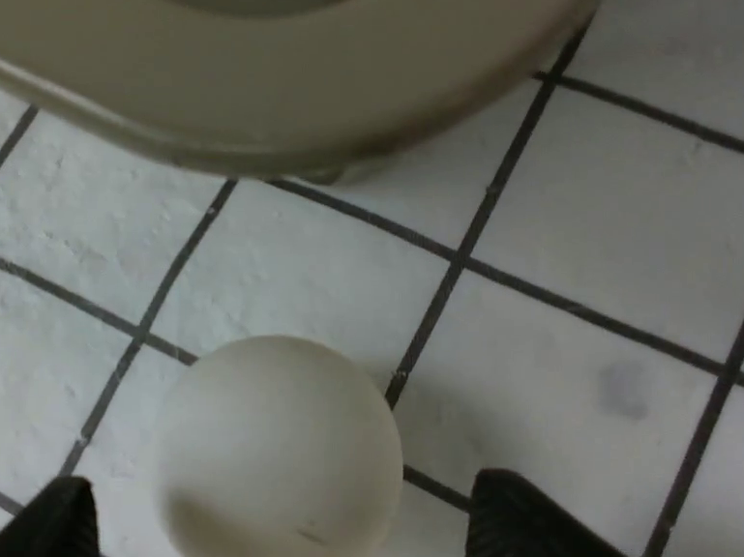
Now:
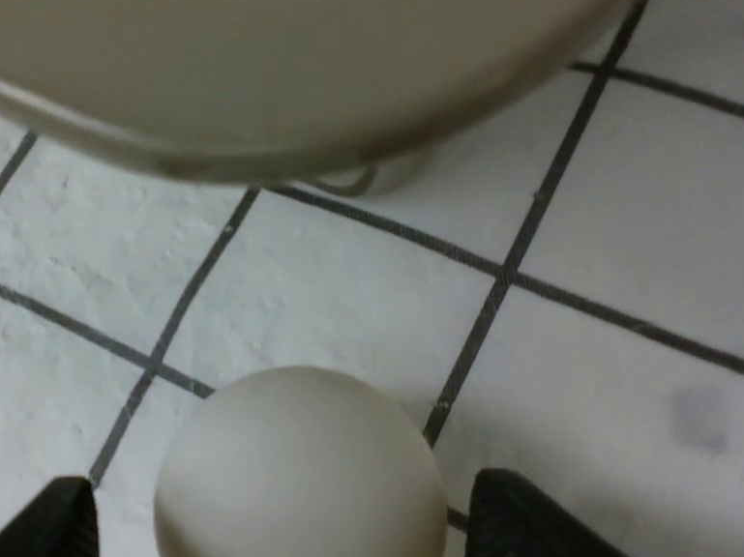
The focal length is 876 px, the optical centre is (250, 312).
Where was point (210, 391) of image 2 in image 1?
[194, 358]
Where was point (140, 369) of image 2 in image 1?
[129, 338]
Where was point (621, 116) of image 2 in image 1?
[566, 120]
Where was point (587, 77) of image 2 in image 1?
[537, 84]
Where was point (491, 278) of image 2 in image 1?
[446, 262]
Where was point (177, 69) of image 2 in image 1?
[198, 88]
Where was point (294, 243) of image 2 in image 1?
[272, 225]
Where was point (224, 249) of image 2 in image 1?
[208, 230]
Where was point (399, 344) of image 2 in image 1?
[364, 319]
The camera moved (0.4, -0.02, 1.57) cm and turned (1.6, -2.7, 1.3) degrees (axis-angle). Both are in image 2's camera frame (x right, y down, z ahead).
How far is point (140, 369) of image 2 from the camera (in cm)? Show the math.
In image 1: (129, 338)
Lens distortion: small
Without the rotation = (129, 338) rotated by (-1.6, 2.7, -1.3) degrees = (172, 365)
Parallax in x = 172 − 140 = 32 px
Pixels from centre = 172 − 250 = -78 px
Depth = (focal length × move right − pixels from centre × move ahead) / parallax = (876 × 0.4 − (-78) × 1.57) / 32 = (350.4 − (-122.46)) / 32 = 472.86 / 32 = 14.8 cm
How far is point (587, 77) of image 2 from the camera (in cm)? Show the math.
In image 1: (537, 84)
Lens distortion: small
Without the rotation = (537, 84) rotated by (-1.6, 2.7, -1.3) degrees = (576, 99)
Parallax in y = 99 − 77 = 22 px
Pixels from centre = 99 − 312 = -213 px
Depth = (focal length × move down − pixels from centre × move ahead) / parallax = (876 × (-0.02) − (-213) × 1.57) / 22 = (-17.52 − (-334.41)) / 22 = 316.89 / 22 = 14.4 cm
